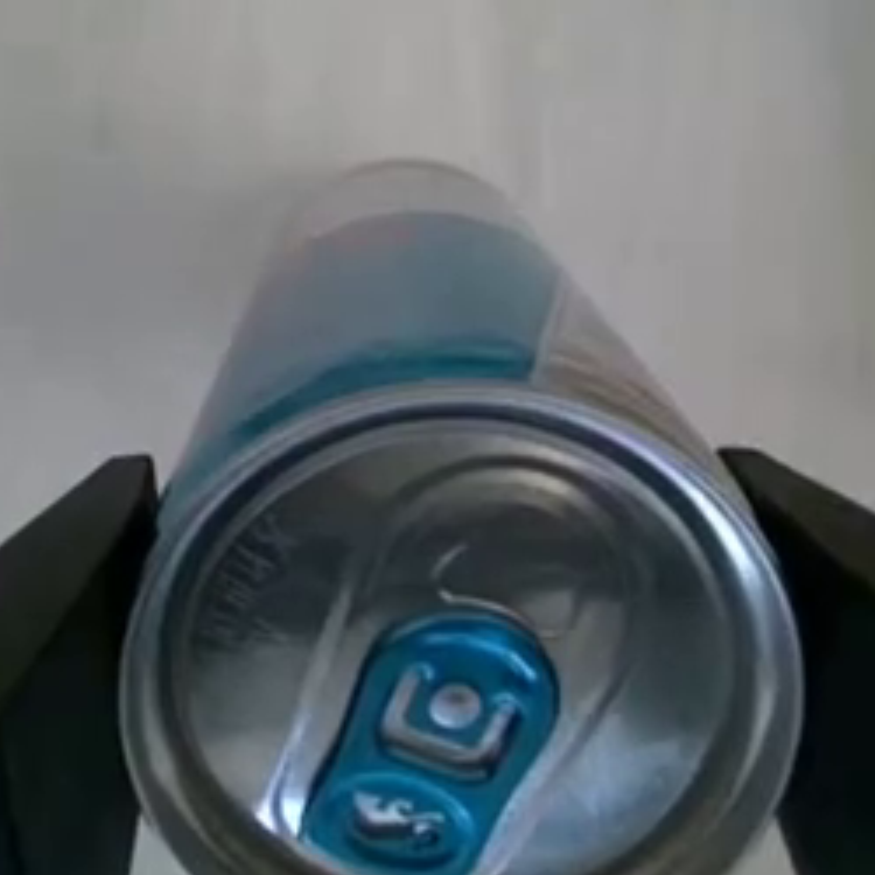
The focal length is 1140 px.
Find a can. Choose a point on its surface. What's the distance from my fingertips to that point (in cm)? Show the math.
Where the fingertips would meet: at (446, 531), depth ≈ 10.9 cm
Can: at (460, 656), depth ≈ 7.6 cm
Ahead = object depth - fingertip depth = 7.6 - 10.9 = -3.3 cm
Right of the fingertips ≈ -0.2 cm
Down from the fingertips ≈ 0.3 cm
Straight-line distance = sqrt(ahead^2 + right^2 + down^2) = sqrt((-3.3)^2 + (-0.2)^2 + 0.3^2) = 3.3 cm
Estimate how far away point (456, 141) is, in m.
0.24
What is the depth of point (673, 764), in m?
0.08
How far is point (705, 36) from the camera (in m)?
0.25
